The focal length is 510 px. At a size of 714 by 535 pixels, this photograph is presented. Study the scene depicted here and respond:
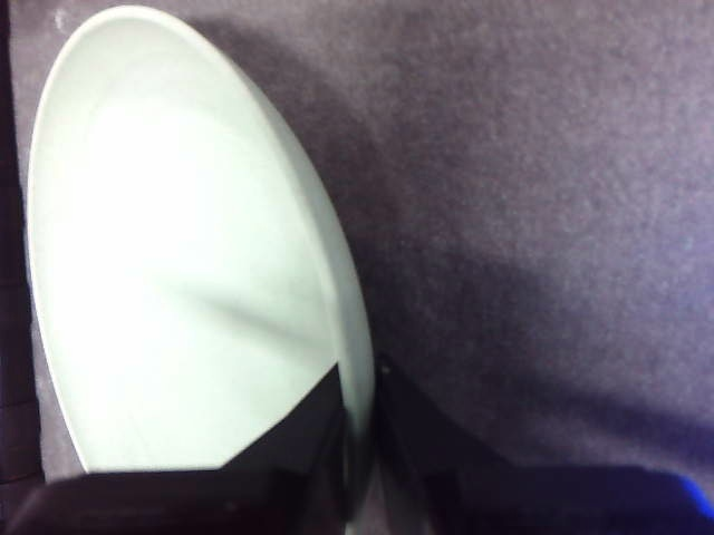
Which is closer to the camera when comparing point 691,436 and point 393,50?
point 691,436

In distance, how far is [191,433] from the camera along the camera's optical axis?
0.647ft

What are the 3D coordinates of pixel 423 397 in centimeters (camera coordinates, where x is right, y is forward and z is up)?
(1.2, 10.5, -2.7)

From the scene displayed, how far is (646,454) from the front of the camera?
112 mm

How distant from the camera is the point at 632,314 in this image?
110 millimetres

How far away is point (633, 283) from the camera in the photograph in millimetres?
109

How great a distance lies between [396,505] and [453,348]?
5.1 cm

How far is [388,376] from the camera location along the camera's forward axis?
114 millimetres

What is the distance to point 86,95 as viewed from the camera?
0.184 metres

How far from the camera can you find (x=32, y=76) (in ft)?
0.833

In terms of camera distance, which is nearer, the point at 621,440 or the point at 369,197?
the point at 621,440

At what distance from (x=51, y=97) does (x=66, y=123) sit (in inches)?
0.40

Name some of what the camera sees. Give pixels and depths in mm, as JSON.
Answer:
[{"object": "green plate", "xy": [191, 256], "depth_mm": 178}]

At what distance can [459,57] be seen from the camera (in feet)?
0.407

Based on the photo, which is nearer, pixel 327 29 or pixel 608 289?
pixel 608 289

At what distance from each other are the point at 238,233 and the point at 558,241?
95 millimetres

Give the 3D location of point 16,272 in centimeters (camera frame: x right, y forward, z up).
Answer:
(-19.5, 28.5, -0.2)
